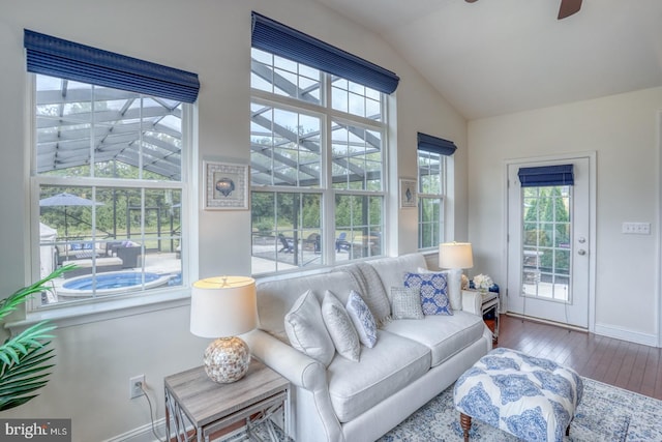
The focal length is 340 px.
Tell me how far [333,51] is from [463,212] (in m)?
2.88

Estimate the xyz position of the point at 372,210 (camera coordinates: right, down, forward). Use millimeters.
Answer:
(444, -110, 3549)

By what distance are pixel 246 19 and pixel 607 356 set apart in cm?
433

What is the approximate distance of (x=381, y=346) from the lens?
2.24m

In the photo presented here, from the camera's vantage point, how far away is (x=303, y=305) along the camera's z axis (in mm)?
2088

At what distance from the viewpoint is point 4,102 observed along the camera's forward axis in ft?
5.22

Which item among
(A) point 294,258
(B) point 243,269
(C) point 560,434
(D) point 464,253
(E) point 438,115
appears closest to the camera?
(C) point 560,434

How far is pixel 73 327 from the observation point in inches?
68.6

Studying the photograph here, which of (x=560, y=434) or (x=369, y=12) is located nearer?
(x=560, y=434)

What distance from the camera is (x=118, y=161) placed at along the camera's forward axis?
78.7 inches

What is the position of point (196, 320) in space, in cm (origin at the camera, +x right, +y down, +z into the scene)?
(-69, 51, 173)

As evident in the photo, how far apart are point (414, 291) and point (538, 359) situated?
1010mm

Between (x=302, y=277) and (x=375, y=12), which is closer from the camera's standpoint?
(x=302, y=277)

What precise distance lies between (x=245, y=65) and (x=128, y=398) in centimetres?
224

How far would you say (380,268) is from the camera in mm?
3066

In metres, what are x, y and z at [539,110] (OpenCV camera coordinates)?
(2.56, -1.36, 4.11)

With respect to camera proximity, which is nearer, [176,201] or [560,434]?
[560,434]

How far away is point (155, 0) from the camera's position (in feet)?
6.56

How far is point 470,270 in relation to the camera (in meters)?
4.64

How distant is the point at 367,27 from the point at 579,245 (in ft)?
11.1

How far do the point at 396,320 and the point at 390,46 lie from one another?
9.16ft

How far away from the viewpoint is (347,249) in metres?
3.28

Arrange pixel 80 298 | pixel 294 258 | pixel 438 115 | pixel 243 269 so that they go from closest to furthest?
pixel 80 298, pixel 243 269, pixel 294 258, pixel 438 115
